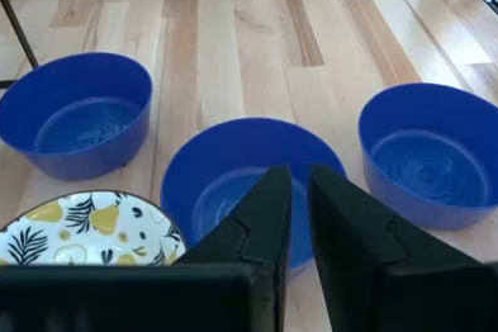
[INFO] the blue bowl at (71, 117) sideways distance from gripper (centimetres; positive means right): -19
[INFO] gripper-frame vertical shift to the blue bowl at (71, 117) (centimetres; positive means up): -8
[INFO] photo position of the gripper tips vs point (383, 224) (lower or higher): higher
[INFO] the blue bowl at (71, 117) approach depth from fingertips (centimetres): 26
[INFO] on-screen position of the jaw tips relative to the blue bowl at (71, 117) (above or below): below
